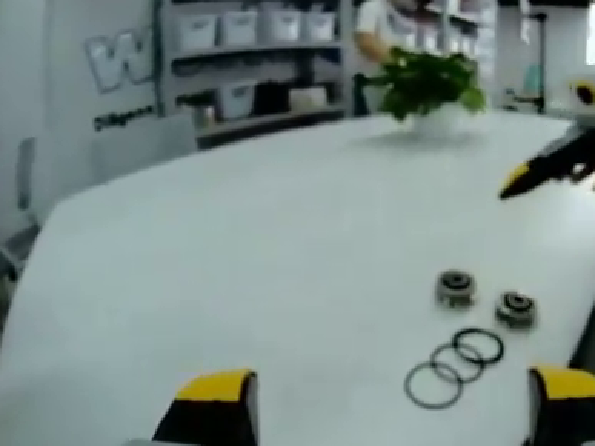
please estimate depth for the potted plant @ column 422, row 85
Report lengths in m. 0.820
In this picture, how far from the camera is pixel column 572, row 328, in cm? 21.2
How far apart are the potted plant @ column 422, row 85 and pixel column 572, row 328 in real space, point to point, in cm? 79.1
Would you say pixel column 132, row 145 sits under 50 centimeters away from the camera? No.
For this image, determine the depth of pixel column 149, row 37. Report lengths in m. 2.094
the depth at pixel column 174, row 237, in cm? 52.6
